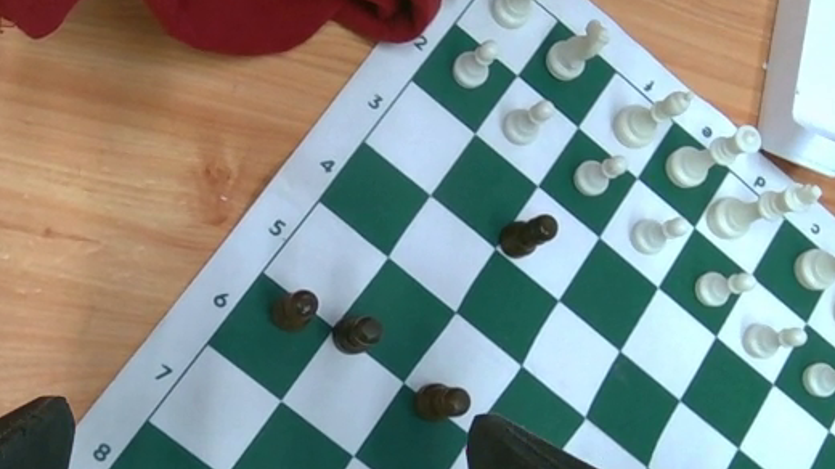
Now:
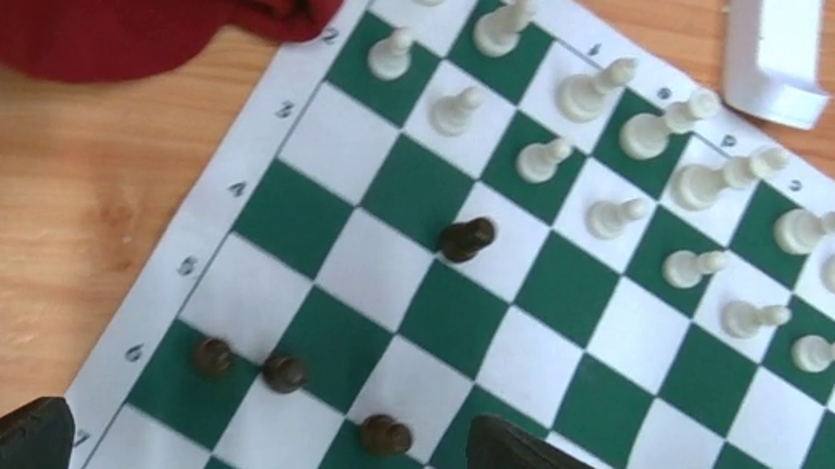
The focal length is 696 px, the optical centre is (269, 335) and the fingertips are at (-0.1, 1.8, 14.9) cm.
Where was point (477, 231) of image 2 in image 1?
[541, 226]
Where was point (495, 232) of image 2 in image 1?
[556, 229]
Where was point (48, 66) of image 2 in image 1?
[184, 29]
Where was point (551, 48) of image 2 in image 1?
[612, 80]
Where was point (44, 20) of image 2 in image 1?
out of view
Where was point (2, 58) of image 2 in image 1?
[156, 12]
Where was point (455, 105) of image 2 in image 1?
[527, 116]
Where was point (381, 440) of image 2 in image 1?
[437, 405]
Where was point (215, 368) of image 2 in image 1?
[294, 321]
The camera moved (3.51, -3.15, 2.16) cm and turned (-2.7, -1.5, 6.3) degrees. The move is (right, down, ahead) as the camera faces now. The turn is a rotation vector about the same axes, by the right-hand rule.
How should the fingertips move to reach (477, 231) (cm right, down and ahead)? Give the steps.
Match in image 1: (541, 226)
Lens distortion: small
Without the rotation = (541, 226) rotated by (2.7, 1.5, -6.3) degrees = (549, 160)
Parallax in x = 549 − 477 = 72 px
Pixels from centre = 549 − 269 = 280 px
Depth = (focal length × move right − pixels from centre × move ahead) ÷ parallax = (696 × 3.51 − 280 × 2.16) ÷ 72 = (2442.96 − 604.8) ÷ 72 = 1838.16 ÷ 72 = 25.5 cm
Right of the camera = (x − centre x) × depth ÷ focal length = (477 − 269) × 25.5 ÷ 696 = 7.6 cm
Down from the camera = (y − centre y) × depth ÷ focal length = (231 − 335) × 25.5 ÷ 696 = -3.8 cm
From the fingertips = (right, down, depth) − fingertips = (7.6, -3.8, 25.5) − (-0.1, 1.8, 14.9) = (7.7, -5.6, 10.6) cm
Would the fingertips close on that exact spot? no
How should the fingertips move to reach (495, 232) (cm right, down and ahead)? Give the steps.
Match in image 1: (556, 229)
Lens distortion: small
Without the rotation = (556, 229) rotated by (2.7, 1.5, -6.3) degrees = (565, 161)
Parallax in y = 161 − 232 = -71 px
Pixels from centre = 161 − 335 = -174 px
Depth = (focal length × move down − pixels from centre × move ahead) ÷ parallax = (696 × (-3.15) − (-174) × 2.16) ÷ (-71) = (-2192.4 − (-375.84)) ÷ (-71) = -1816.56 ÷ (-71) = 25.6 cm
Right of the camera = (x − centre x) × depth ÷ focal length = (495 − 269) × 25.6 ÷ 696 = 8.3 cm
Down from the camera = (y − centre y) × depth ÷ focal length = (232 − 335) × 25.6 ÷ 696 = -3.8 cm
From the fingertips = (right, down, depth) − fingertips = (8.3, -3.8, 25.6) − (-0.1, 1.8, 14.9) = (8.4, -5.6, 10.7) cm
Would the fingertips close on that exact spot? no
